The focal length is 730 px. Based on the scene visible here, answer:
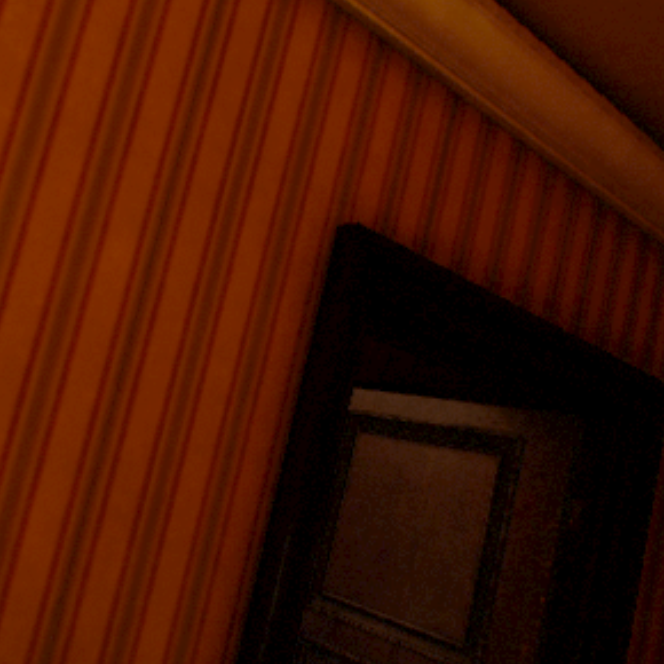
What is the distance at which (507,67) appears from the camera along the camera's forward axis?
2275 mm

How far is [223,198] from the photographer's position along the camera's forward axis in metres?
1.70

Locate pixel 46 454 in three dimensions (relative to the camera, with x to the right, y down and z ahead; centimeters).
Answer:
(-58, 25, 142)

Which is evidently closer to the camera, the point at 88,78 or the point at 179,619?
the point at 88,78

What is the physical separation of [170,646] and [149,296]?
793 millimetres

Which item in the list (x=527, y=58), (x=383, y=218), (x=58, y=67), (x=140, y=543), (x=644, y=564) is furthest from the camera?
(x=644, y=564)

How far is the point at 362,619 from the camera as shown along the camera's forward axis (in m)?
3.13

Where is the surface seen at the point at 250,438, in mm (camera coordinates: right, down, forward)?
(-203, 261, 1748)

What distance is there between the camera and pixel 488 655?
2766mm

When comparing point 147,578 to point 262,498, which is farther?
point 262,498

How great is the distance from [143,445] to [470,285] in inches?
42.1

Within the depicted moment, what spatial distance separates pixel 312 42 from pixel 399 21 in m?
0.28

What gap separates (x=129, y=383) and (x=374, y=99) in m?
1.03

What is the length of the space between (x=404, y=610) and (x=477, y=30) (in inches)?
85.3

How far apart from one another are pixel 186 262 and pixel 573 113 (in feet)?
4.84

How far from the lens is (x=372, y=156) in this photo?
6.61 feet

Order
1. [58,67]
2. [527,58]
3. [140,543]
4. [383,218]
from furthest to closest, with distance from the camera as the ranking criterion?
[527,58], [383,218], [140,543], [58,67]

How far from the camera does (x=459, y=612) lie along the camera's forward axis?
2.88 m

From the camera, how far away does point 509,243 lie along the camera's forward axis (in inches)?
94.5

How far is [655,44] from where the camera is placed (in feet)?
7.33

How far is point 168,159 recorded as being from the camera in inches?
63.4

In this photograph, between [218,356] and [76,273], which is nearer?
[76,273]

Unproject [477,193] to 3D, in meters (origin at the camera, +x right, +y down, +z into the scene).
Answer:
(0.42, -0.41, 2.30)
